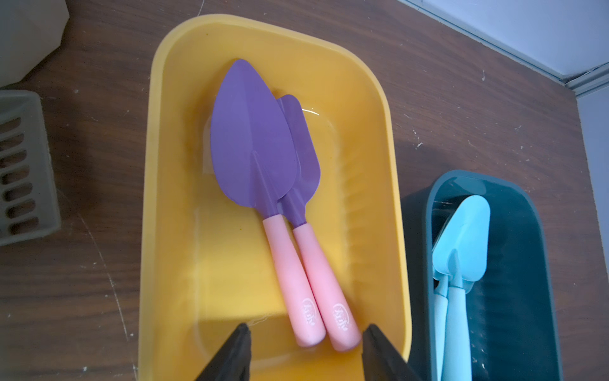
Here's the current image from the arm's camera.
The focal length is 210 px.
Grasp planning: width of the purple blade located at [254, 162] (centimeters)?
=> Best guess: 6.3 centimeters.
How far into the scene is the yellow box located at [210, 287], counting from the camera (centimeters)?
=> Roughly 17.1 centimeters from the viewpoint.
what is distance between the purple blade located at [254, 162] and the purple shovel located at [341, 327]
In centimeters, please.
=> About 13.5 centimeters.
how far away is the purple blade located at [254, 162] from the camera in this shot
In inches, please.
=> 6.8 inches, roughly.
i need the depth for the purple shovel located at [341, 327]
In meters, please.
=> 0.156 meters.
